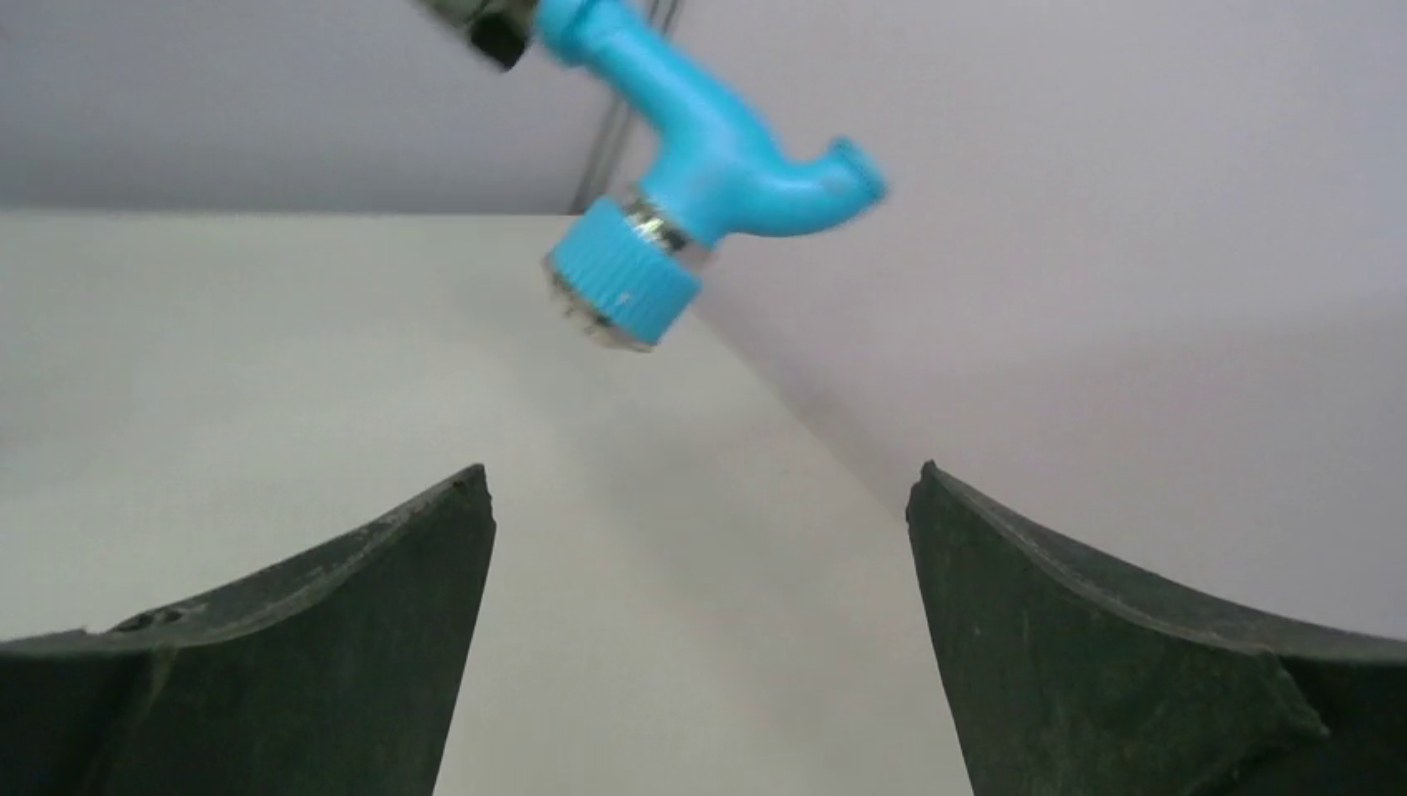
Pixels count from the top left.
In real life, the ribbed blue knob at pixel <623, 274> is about 3.7cm long.
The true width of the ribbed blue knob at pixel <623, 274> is 2.3cm.
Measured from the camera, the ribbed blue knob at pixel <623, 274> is 18.1cm away.
